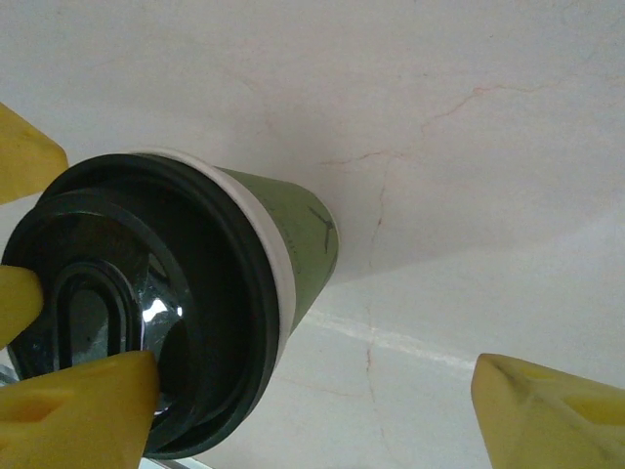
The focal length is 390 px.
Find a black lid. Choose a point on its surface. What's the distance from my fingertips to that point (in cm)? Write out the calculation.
Where the fingertips would meet: pixel (316, 371), depth ≈ 9.4 cm
Black lid: pixel (148, 261), depth ≈ 8.9 cm
Ahead = object depth - fingertip depth = 8.9 - 9.4 = -0.5 cm
Right of the fingertips ≈ -3.9 cm
Down from the fingertips ≈ -2.7 cm
Distance = √(ahead² + right² + down²) = √((-0.5)² + (-3.9)² + (-2.7)²) = 4.8 cm
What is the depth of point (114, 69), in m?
0.24
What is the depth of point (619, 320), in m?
0.17
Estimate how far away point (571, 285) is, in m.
0.17
